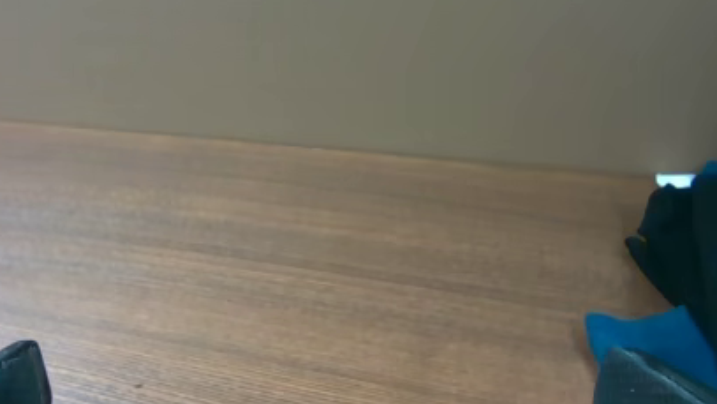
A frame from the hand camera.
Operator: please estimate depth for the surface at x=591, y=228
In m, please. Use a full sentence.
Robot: Looking through the camera, the surface at x=591, y=228 is about 0.504 m away.
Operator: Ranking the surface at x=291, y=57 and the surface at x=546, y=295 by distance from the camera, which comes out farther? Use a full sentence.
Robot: Depth comparison of the surface at x=291, y=57 and the surface at x=546, y=295: the farther is the surface at x=291, y=57.
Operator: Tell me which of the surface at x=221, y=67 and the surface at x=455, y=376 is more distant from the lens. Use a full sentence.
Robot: Of the surface at x=221, y=67 and the surface at x=455, y=376, the more remote from the camera is the surface at x=221, y=67.
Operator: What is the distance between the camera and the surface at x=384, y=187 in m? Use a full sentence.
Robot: Relative to the camera, the surface at x=384, y=187 sits at a depth of 0.568 m.
